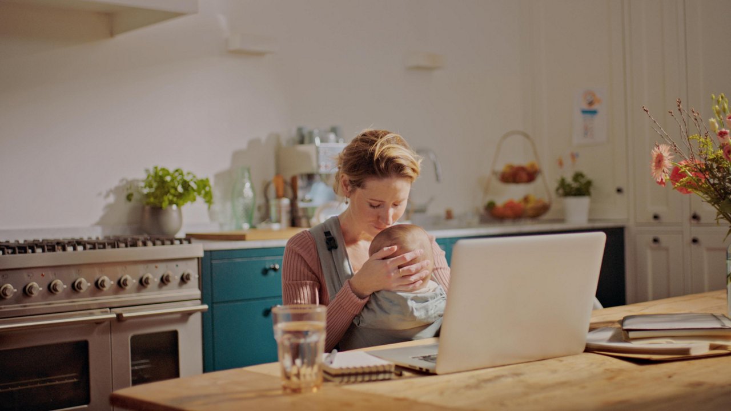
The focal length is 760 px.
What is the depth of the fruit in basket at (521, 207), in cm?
457.4
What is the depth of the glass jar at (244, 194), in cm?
366.2
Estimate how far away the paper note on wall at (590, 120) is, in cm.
458.2
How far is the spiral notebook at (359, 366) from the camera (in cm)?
124.4
